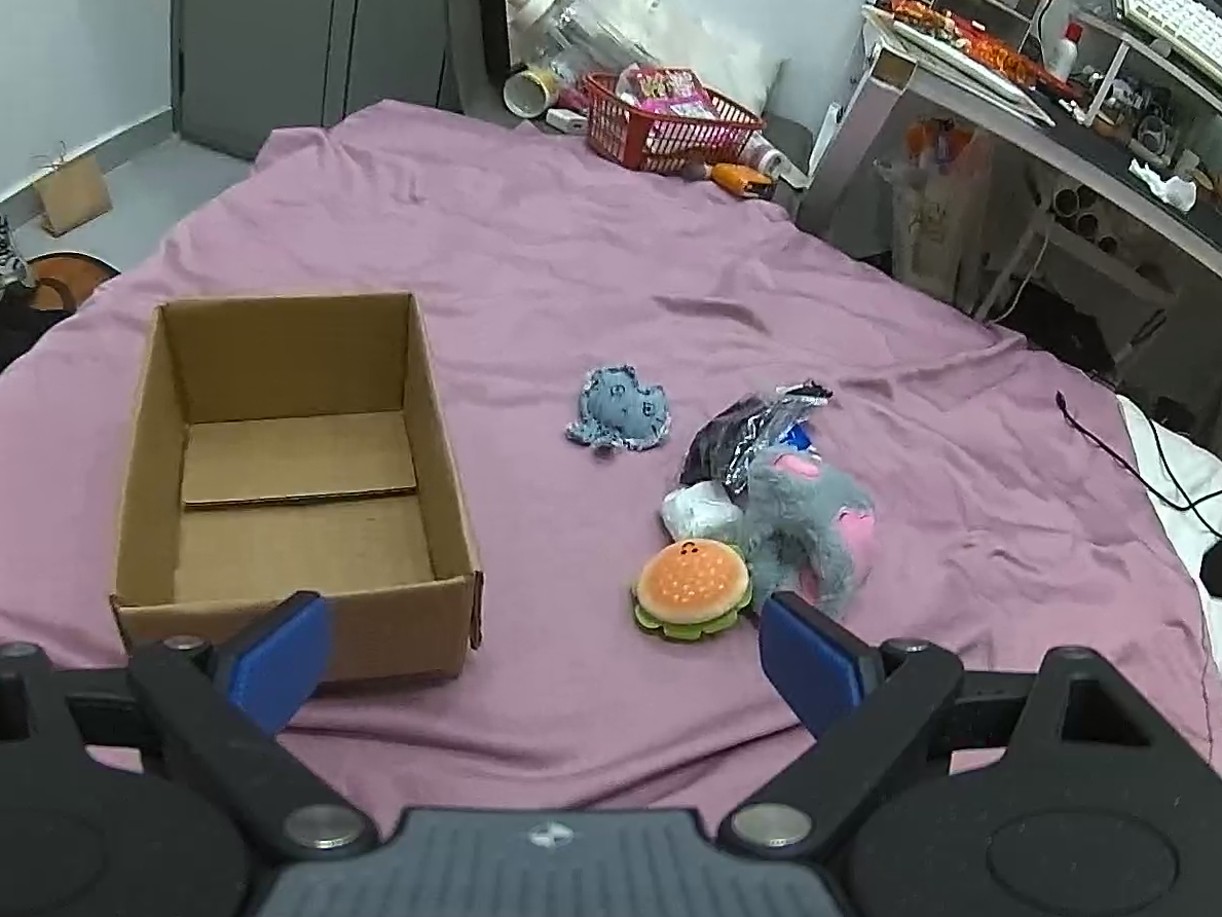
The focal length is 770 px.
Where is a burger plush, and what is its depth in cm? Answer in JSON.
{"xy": [696, 585], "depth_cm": 39.4}
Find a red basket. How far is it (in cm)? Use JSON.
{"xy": [627, 135], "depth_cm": 80.2}
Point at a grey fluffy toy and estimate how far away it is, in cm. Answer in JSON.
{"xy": [810, 520], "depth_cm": 38.2}
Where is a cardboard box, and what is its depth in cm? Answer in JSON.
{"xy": [290, 460], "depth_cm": 44.7}
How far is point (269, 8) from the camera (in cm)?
136.4
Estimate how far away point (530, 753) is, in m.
0.344
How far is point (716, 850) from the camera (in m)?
0.056
